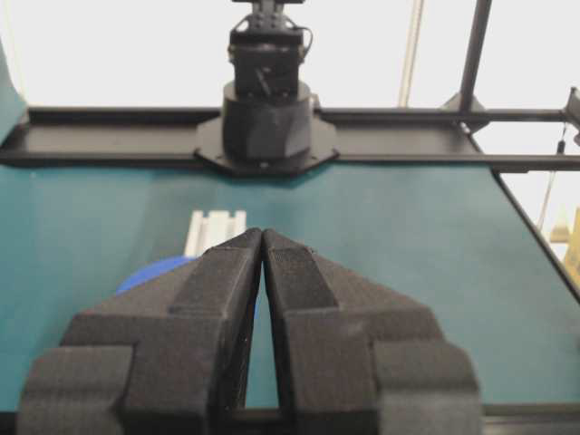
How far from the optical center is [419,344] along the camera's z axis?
82 millimetres

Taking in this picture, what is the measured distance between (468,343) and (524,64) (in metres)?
0.951

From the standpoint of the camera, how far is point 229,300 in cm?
10.8

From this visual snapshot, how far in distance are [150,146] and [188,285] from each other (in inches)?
31.20

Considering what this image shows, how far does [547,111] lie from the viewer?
101.1 cm

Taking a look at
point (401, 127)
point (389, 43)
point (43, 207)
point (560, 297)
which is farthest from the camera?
point (389, 43)

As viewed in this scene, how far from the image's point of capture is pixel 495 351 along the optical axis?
0.532 metres

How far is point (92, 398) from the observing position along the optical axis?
7.6 centimetres

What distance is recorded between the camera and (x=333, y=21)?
3.829 feet

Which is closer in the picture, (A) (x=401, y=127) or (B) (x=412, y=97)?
(A) (x=401, y=127)

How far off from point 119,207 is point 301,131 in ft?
0.894

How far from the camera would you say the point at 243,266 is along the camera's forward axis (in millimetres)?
125

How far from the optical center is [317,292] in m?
0.107

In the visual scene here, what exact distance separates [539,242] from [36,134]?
742 millimetres

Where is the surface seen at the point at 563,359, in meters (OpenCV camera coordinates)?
(0.260, 0.133, 0.525)

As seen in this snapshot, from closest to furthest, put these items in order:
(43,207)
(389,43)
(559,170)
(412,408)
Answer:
1. (412,408)
2. (43,207)
3. (559,170)
4. (389,43)

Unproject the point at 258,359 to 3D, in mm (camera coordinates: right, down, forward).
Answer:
(-19, 131, 521)

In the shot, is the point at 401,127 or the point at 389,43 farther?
the point at 389,43

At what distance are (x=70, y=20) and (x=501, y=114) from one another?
32.81 inches

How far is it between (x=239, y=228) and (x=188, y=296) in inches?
22.98

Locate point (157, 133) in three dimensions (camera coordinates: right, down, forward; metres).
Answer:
(-0.194, -0.127, 0.916)

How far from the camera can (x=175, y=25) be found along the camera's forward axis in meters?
1.139

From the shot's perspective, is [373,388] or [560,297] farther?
[560,297]
